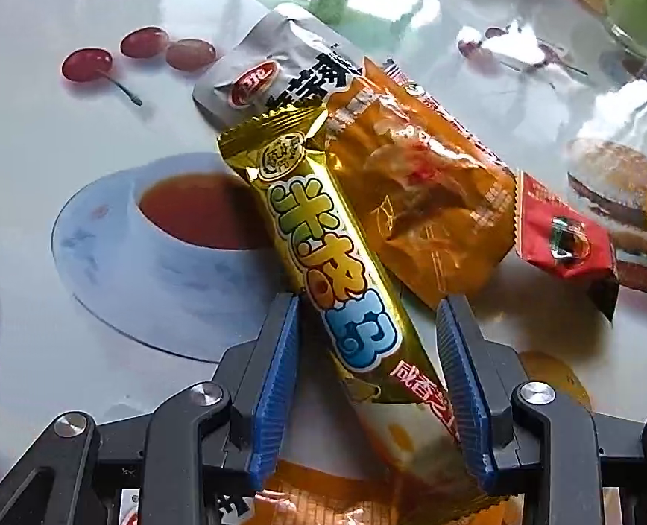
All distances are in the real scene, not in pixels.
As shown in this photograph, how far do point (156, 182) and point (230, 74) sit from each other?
0.047 meters

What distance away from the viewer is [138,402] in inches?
4.58

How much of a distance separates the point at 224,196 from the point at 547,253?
0.105m

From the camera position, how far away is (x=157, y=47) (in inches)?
6.13

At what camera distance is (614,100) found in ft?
0.693

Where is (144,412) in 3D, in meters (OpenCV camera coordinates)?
(-0.049, 0.043, 0.116)

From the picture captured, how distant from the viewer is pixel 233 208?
0.463ft

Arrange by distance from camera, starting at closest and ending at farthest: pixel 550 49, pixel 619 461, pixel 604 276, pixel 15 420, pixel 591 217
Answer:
1. pixel 619 461
2. pixel 15 420
3. pixel 604 276
4. pixel 591 217
5. pixel 550 49

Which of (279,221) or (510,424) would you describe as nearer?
(510,424)

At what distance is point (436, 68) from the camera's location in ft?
0.601

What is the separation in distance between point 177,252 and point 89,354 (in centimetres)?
4.1

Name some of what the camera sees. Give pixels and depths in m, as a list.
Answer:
- silver packet (265, 71): 0.148 m
- small red packet (563, 238): 0.139 m
- orange packet (422, 205): 0.140 m

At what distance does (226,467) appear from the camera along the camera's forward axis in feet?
0.236

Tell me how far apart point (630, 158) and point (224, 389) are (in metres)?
0.222

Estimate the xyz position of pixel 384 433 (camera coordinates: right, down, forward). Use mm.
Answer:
(14, 44, 110)

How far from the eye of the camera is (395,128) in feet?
0.465

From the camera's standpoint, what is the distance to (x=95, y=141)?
5.42 inches

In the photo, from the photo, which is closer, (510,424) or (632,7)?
(510,424)
